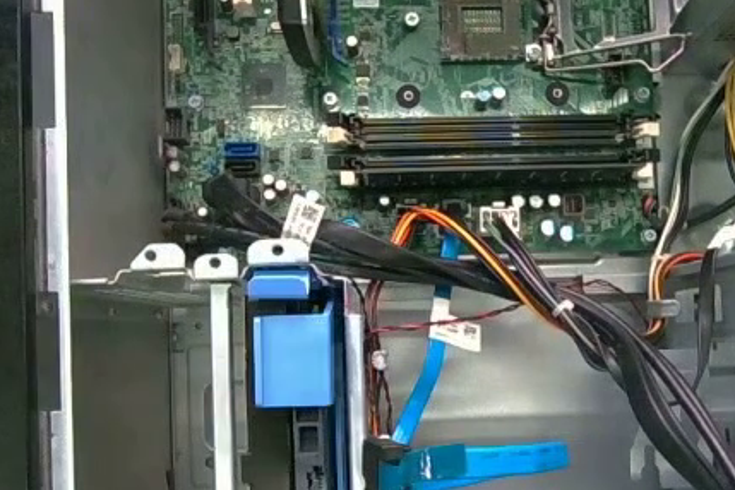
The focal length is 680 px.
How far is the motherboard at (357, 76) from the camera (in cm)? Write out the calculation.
Actual size ≈ 24.5 cm
Edges: (167, 76), (653, 76)
Size in pixels = 653 - 167 = 486 px
Depth = focal length * actual size / size in pixels = 680 * 24.5 / 486 = 34.3 cm
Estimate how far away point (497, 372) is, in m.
0.357
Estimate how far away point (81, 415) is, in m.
0.240
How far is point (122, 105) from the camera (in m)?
0.278
